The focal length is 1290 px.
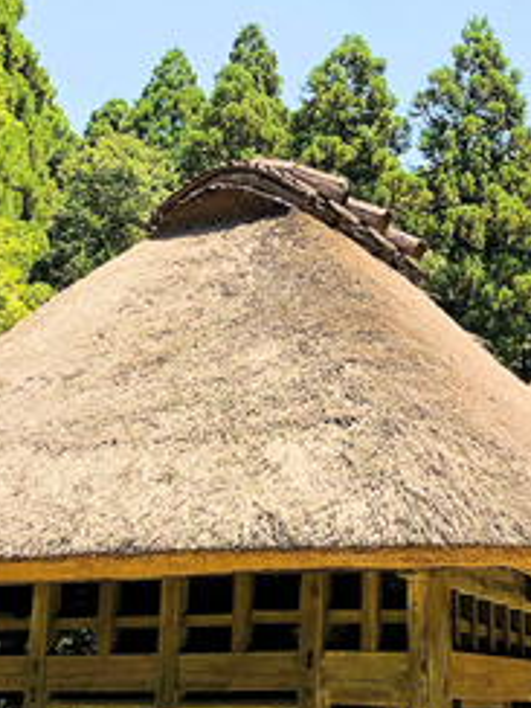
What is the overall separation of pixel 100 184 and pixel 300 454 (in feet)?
83.2

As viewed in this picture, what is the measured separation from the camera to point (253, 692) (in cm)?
888

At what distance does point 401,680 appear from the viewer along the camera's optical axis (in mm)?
8266

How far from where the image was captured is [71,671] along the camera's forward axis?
30.6 feet

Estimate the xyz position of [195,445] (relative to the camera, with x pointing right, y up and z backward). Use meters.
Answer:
(-0.43, -0.56, -8.23)

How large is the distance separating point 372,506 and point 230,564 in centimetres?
94

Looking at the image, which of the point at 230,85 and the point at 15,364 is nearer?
the point at 15,364

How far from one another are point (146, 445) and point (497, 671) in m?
2.94

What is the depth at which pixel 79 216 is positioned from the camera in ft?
106

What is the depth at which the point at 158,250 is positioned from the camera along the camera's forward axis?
11899 mm

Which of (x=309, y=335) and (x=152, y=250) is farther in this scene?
(x=152, y=250)

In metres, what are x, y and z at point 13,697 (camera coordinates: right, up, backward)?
(-2.12, -2.88, -11.50)

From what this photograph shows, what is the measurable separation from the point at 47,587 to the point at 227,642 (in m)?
1.49

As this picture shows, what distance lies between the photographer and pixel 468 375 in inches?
371

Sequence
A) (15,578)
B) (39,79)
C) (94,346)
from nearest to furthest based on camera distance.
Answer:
1. (15,578)
2. (94,346)
3. (39,79)

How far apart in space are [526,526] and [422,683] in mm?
1544

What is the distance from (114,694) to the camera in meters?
9.50

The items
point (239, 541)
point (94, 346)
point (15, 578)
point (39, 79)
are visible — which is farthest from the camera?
point (39, 79)

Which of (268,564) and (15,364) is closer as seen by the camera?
(268,564)

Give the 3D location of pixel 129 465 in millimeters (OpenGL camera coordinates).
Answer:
(-850, -687, -8312)

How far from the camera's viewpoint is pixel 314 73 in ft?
107

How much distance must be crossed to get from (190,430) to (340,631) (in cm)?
293

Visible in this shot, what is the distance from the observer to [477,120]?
31146 millimetres
